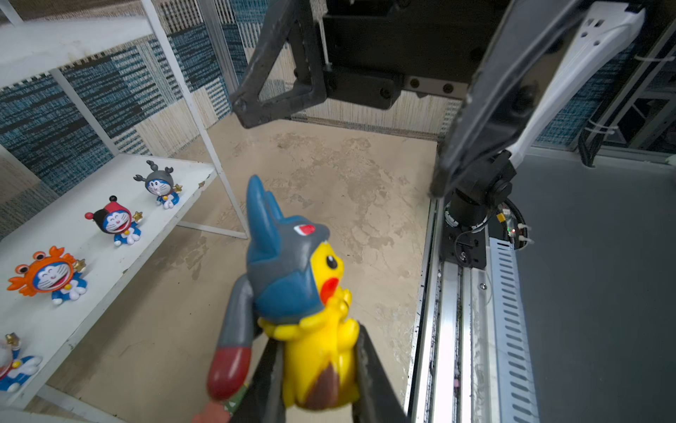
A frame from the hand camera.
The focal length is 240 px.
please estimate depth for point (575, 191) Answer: 0.487 m
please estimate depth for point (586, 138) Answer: 0.539 m
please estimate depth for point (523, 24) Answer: 0.072 m
